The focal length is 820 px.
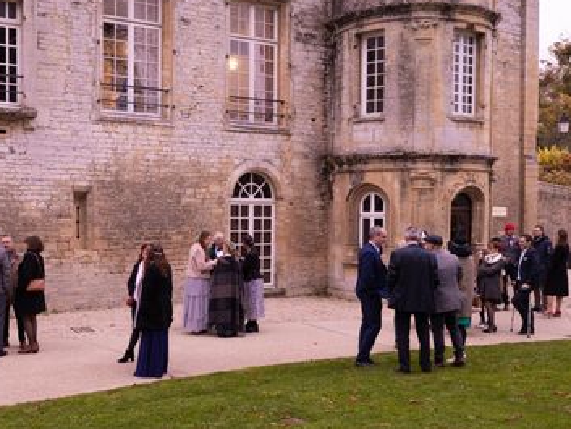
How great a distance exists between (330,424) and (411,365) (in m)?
3.35

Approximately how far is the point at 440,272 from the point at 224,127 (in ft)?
29.3

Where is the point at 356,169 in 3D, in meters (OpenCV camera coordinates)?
(1.64, -1.05, 19.32)

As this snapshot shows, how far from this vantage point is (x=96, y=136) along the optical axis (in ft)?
53.4

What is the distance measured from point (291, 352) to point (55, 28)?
26.9 ft

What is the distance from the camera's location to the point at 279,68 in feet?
64.4

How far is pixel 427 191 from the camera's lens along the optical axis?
18.7m

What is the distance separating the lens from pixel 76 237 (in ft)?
53.0

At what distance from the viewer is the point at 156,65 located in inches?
692

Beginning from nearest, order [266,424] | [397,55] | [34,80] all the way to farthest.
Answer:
[266,424]
[34,80]
[397,55]

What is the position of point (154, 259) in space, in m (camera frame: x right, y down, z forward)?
(-1.55, 0.54, 9.61)

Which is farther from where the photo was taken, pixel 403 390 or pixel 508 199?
pixel 508 199

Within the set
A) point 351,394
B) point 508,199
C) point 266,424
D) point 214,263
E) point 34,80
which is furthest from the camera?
point 508,199

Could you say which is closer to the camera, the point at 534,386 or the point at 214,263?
the point at 534,386

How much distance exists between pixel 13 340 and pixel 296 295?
847 centimetres

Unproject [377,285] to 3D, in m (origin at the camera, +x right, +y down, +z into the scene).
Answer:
(1.14, 0.89, 10.32)

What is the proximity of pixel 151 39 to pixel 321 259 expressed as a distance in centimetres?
670

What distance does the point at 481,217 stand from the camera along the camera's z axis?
774 inches

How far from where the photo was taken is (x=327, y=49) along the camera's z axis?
2022cm

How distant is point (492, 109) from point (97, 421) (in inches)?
635

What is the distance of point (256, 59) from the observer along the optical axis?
19305mm

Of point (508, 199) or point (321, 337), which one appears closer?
point (321, 337)

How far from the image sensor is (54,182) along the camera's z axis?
1566 centimetres
